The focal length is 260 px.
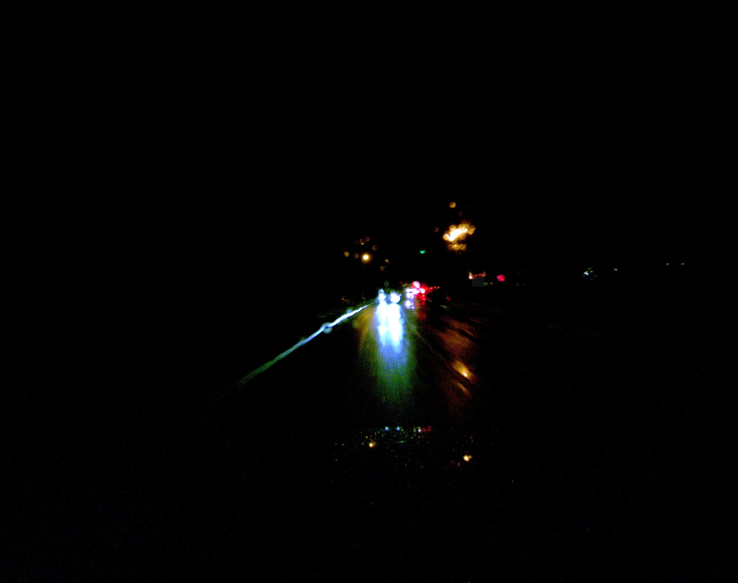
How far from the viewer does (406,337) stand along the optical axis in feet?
39.3

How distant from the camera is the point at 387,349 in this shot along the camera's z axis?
9303 millimetres

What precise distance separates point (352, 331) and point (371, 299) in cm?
2837

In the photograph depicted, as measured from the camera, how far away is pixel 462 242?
22.0 m

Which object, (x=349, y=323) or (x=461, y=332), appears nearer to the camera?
(x=461, y=332)

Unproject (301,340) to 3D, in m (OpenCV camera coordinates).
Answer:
(-2.29, 1.54, 8.65)

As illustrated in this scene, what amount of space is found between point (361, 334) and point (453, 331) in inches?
212

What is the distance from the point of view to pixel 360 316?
17.6 meters

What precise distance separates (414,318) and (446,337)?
29.7 feet

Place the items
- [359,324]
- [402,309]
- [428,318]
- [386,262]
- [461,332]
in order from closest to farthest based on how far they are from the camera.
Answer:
[461,332] → [359,324] → [428,318] → [402,309] → [386,262]

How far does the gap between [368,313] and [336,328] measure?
25.3 feet

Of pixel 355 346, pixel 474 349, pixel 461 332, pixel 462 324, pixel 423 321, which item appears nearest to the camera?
pixel 355 346

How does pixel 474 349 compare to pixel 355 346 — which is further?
pixel 474 349

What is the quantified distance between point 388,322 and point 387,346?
8.39 meters

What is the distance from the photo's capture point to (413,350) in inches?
354

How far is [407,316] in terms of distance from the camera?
906 inches

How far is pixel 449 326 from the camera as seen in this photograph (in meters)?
15.1

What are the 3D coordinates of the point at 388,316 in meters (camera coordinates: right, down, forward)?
(1.65, 2.02, 24.16)

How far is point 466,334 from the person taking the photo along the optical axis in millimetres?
12040

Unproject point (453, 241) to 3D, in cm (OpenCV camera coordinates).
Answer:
(710, -449, 2218)

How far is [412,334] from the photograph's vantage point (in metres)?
12.7

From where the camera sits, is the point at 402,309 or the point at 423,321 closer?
the point at 423,321

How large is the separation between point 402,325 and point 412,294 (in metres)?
62.2
